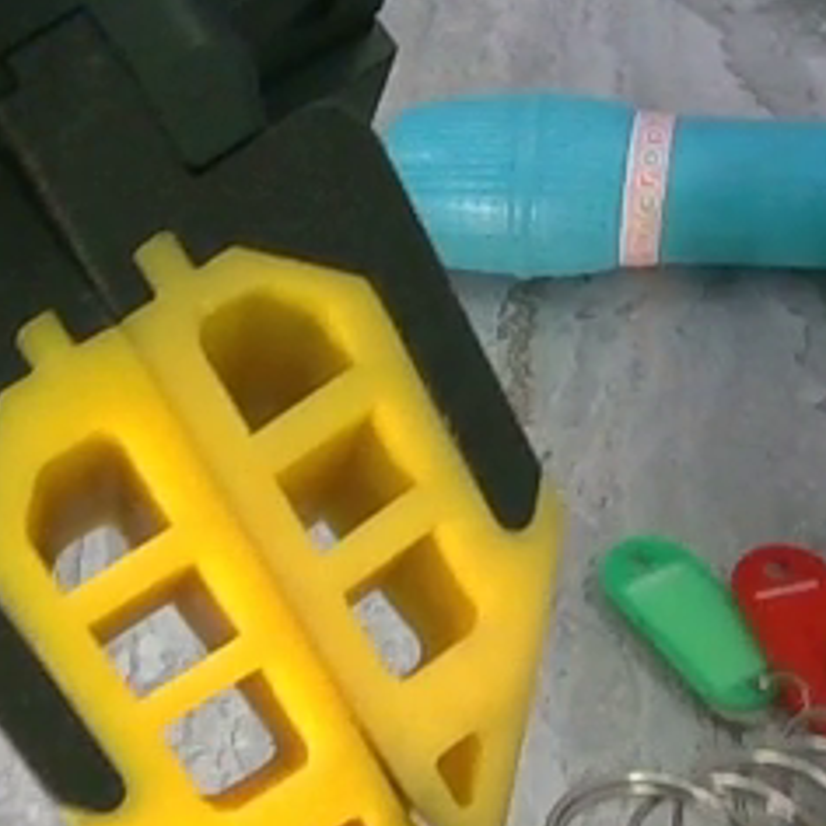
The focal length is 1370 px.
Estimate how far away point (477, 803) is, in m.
0.121
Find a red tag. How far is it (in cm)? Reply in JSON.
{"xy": [799, 607], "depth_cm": 27.3}
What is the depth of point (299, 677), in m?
0.114
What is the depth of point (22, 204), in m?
0.106
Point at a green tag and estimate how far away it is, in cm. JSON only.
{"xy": [659, 586], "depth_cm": 28.3}
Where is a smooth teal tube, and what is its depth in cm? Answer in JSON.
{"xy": [526, 187], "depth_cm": 32.8}
